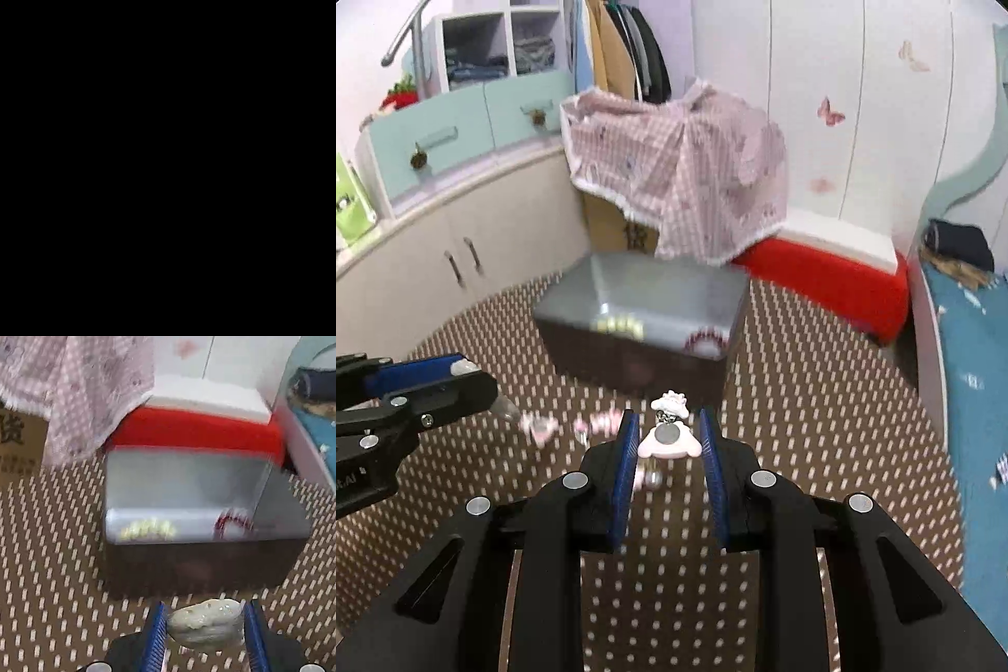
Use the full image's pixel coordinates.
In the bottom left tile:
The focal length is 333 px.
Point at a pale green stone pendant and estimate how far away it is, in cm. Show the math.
Position in the image: (205, 629)
Edges: (205, 600), (205, 651)
Size in pixels = 651 - 600 = 51 px
True size: about 2.0 cm
Distance = focal length * true size / size in pixels = 333 * 2.0 / 51 = 13.1 cm
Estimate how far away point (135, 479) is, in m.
0.270
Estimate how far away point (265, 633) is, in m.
0.098
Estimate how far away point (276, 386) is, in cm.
154.2
